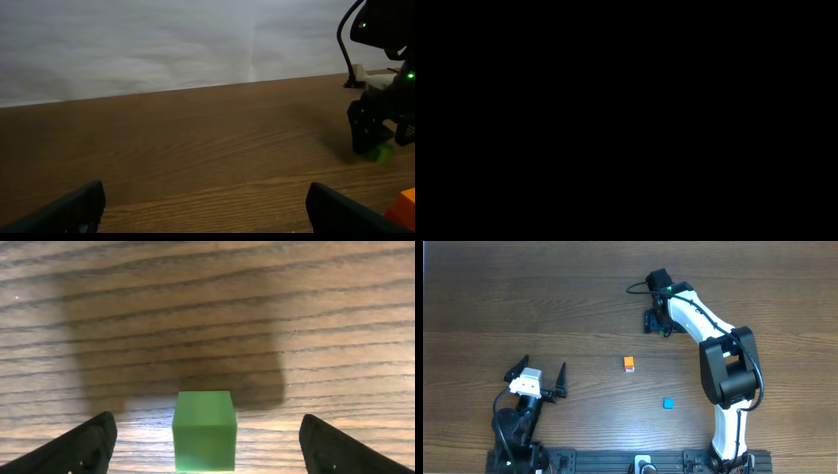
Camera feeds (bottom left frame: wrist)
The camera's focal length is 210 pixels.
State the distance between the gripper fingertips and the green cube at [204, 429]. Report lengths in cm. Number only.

1.9

